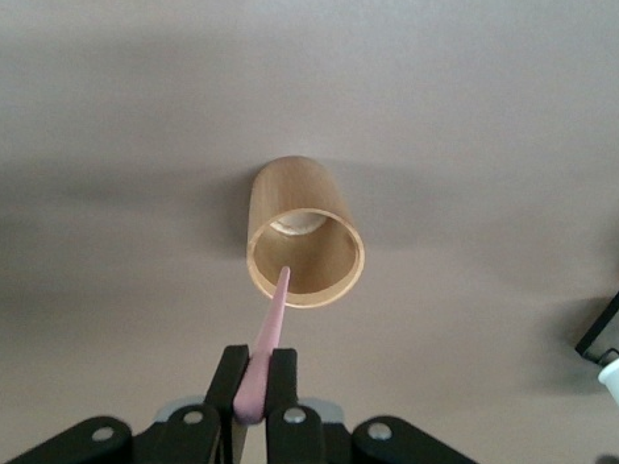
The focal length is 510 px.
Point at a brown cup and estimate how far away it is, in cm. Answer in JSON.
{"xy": [303, 230], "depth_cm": 46.8}
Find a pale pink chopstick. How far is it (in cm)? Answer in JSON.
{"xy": [250, 398], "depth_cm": 13.2}
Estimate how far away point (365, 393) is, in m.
0.558
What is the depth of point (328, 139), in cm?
45.5
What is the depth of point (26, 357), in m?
0.518
